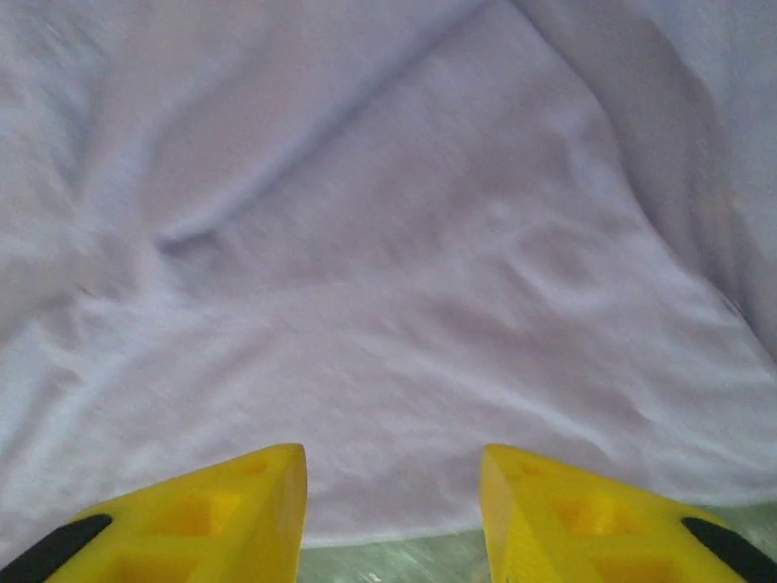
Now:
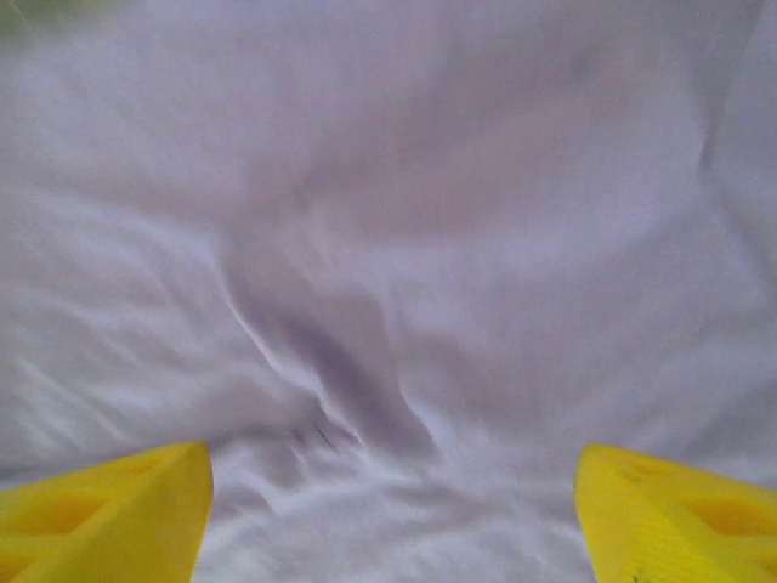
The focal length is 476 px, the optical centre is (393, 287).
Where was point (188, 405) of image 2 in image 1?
[15, 410]
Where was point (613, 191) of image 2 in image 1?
[240, 117]
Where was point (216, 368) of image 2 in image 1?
[17, 374]
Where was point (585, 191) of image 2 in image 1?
[216, 125]
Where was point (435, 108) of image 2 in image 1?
[52, 81]
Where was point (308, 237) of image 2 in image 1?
[21, 240]
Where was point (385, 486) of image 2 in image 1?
[187, 444]
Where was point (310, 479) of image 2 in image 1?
[129, 450]
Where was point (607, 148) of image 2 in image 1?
[215, 73]
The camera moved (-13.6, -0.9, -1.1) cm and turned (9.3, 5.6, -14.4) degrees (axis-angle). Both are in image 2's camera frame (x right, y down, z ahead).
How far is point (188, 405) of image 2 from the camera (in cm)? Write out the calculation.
Match in image 1: (15, 410)
Lens distortion: small
Without the rotation = (15, 410) rotated by (-9.3, -5.6, 14.4) degrees = (-119, 391)
Shift in x = -119 - 188 = -307 px
Pixels from centre = -119 - 393 = -512 px
Depth = (focal length · move right - pixels from centre · move ahead) / shift = (476 · (-13.6) - (-512) · (-1.1)) / (-307) = (-6473.6 - 563.2) / (-307) = -7036.8 / (-307) = 22.9 cm
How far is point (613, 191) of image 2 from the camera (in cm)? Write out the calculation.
Match in image 1: (240, 117)
Lens distortion: small
Without the rotation = (240, 117) rotated by (-9.3, -5.6, 14.4) degrees = (234, 158)
Shift in x = 234 - 613 = -379 px
Pixels from centre = 234 - 393 = -159 px
Depth = (focal length · move right - pixels from centre · move ahead) / shift = (476 · (-13.6) - (-159) · (-1.1)) / (-379) = (-6473.6 - 174.9) / (-379) = -6648.5 / (-379) = 17.5 cm
